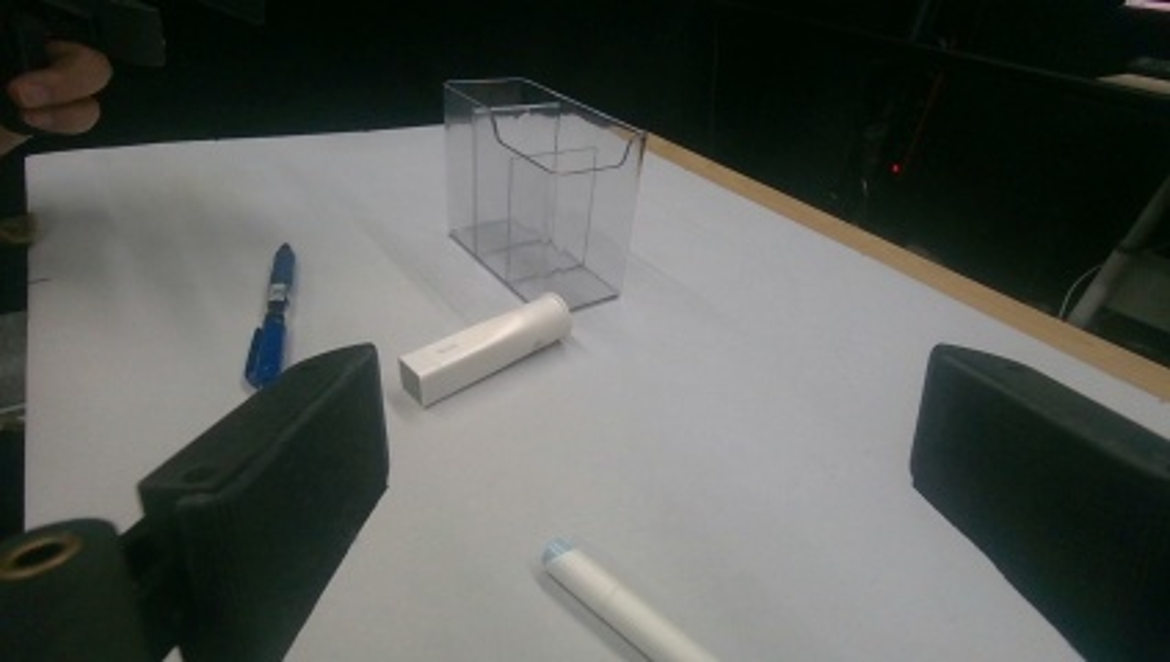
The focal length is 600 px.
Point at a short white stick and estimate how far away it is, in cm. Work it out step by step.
Pixel: (489, 348)
Edge pixels: (403, 386), (571, 314)
Size in the image = sqrt((571 - 403)**2 + (386 - 314)**2) = 183 px
True size ~ 9.3 cm
Distance from the camera = focal length * true size / size in the image = 600 * 9.3 / 183 = 30.5 cm
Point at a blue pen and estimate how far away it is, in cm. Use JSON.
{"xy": [274, 315], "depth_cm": 30.2}
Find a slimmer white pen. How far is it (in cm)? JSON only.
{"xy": [622, 605], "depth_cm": 19.2}
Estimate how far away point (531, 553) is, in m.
0.22
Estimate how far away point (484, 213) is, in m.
0.37
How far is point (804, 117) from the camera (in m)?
1.56
